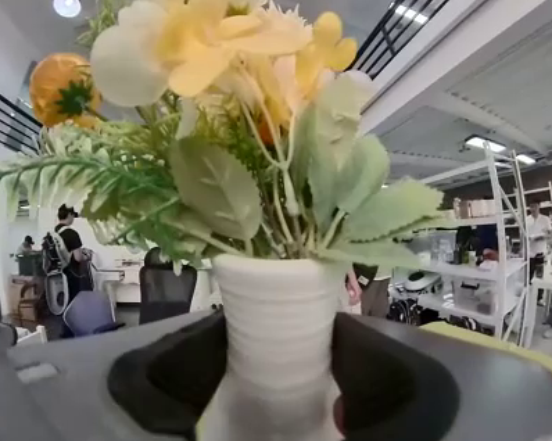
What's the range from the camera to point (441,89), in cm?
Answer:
144
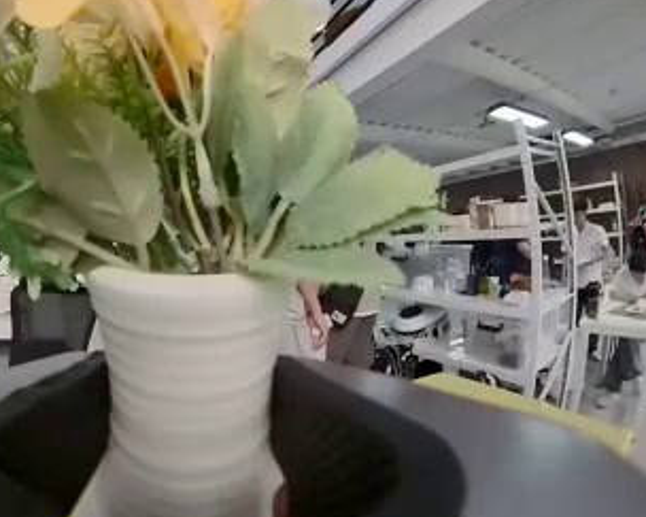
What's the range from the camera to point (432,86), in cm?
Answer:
329
